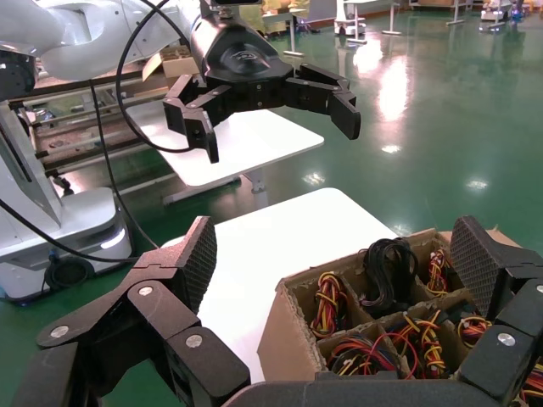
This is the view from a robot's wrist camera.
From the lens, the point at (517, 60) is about 411.0cm away.
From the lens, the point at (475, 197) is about 206.6cm away.
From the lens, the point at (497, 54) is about 438.8cm away.
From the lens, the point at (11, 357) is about 147.5cm away.
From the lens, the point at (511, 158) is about 239.1cm away.
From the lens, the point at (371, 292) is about 47.0cm away.
